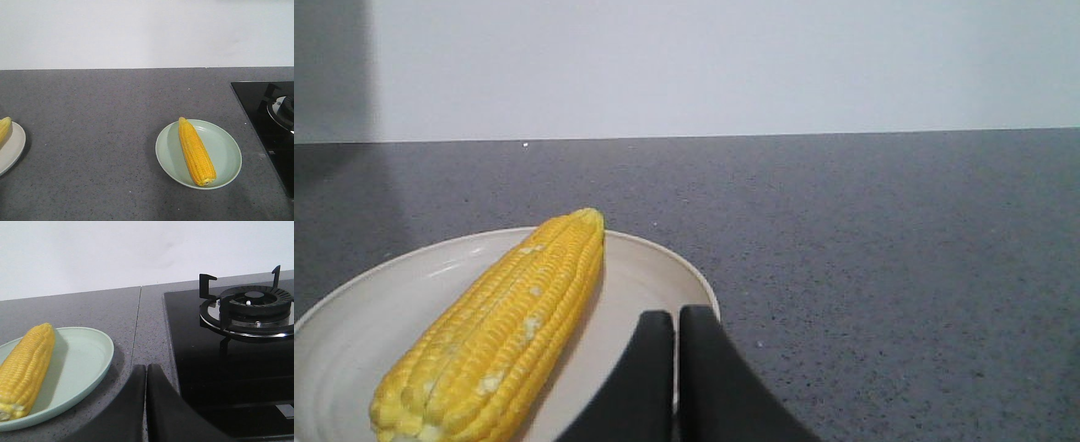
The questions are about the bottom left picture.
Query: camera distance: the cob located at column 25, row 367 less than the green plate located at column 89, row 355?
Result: Yes.
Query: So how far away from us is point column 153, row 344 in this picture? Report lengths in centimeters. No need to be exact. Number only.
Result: 34
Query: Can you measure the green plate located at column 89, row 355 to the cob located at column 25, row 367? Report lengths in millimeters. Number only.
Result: 82
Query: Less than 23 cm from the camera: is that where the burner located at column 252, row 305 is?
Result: No.
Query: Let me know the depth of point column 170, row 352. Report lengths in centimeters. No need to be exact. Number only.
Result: 31
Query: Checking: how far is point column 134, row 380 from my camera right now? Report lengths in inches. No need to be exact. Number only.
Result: 4
